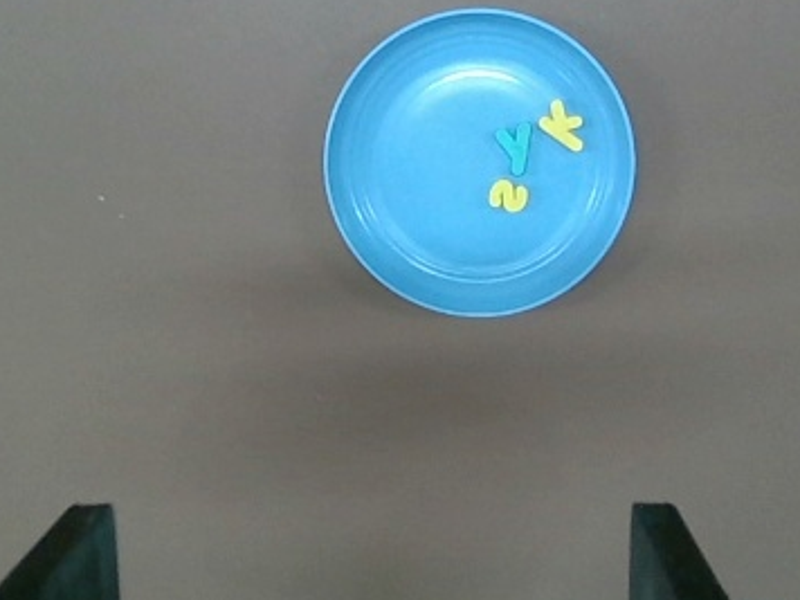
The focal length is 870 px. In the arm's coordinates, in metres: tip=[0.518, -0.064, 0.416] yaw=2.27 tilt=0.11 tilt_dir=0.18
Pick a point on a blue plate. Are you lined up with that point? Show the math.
Blue plate: at (466, 201)
Spot straight below the gripper: (451, 170)
Offset right in the picture: about 0.010 m
Offset up in the picture: about -0.020 m
Picture right, in the arm's axes = (cos(yaw), sin(yaw)) = (cos(2.27), sin(2.27)) = (-0.644, 0.765)
Picture up, in the arm's axes = (-sin(yaw), cos(yaw)) = (-0.765, -0.644)
Move = offset right * picture right + offset up * picture up = 0.010 * (-0.644, 0.765) + (-0.020) * (-0.765, -0.644) = (0.009, 0.021) m
Goal = tip + move = (0.518, -0.064) + (0.009, 0.021) = (0.527, -0.043) m
Distance to move = sqrt(0.009^2 + 0.021^2) = 0.023 m
Lined up (within 0.02 m)? 0.023 >= 0.02, so no
